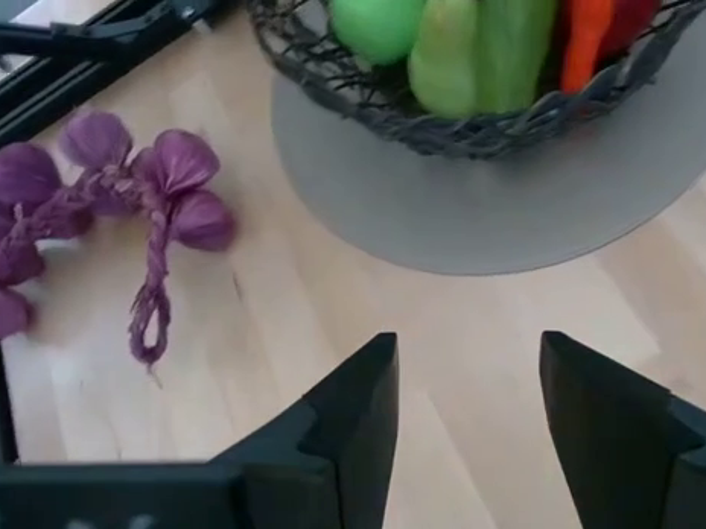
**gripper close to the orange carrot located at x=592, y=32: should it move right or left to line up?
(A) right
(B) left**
(A) right

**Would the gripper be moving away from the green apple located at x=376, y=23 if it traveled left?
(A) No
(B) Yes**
(A) No

